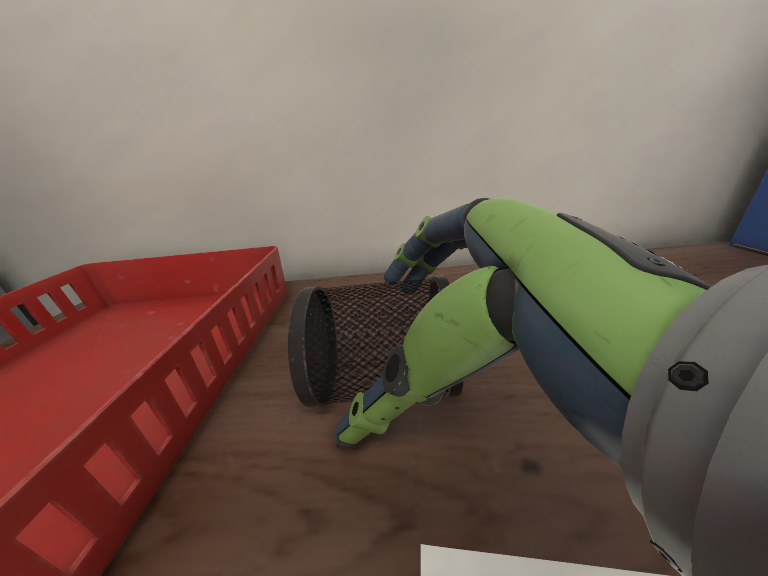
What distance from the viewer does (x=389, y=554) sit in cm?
11.8

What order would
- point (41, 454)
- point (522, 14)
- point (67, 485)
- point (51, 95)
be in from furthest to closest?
point (51, 95)
point (522, 14)
point (41, 454)
point (67, 485)

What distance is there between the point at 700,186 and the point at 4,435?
745mm

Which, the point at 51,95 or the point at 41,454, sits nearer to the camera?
the point at 41,454

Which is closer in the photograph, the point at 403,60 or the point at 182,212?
the point at 403,60

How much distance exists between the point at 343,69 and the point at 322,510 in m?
0.387

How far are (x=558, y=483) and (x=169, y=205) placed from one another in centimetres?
48.4

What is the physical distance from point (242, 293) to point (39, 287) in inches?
10.09

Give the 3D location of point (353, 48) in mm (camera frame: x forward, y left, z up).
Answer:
(288, 33, 256)

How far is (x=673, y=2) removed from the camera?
10.79 inches

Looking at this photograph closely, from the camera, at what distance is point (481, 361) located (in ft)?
0.277

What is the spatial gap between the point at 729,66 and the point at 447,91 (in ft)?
1.021

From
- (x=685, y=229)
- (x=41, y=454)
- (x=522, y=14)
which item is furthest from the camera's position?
(x=685, y=229)

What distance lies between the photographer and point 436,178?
0.348 metres

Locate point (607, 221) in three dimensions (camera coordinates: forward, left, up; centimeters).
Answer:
(37.5, -31.2, 9.3)

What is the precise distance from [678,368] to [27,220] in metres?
0.630

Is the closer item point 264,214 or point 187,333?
point 187,333

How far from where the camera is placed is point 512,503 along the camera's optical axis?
0.131 m

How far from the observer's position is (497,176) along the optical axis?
13.67 inches

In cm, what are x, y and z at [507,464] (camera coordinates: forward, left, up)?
(14.6, -6.7, -9.6)

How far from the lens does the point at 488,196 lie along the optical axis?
1.176ft

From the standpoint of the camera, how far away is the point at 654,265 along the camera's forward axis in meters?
0.057

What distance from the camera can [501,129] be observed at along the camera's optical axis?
323mm
